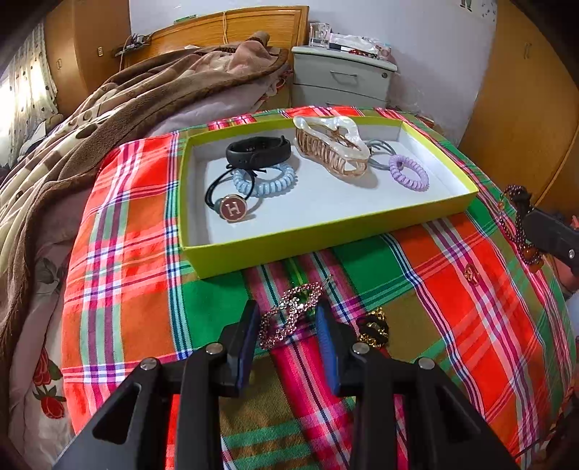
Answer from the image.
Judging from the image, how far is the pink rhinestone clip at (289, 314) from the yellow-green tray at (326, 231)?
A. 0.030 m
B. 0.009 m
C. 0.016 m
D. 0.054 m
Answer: D. 0.054 m
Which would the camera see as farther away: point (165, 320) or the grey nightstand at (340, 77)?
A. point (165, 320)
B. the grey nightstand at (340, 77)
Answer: B. the grey nightstand at (340, 77)
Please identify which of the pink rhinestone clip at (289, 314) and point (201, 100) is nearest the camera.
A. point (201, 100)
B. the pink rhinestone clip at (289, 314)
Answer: B. the pink rhinestone clip at (289, 314)
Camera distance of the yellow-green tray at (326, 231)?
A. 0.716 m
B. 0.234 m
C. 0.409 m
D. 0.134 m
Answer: D. 0.134 m
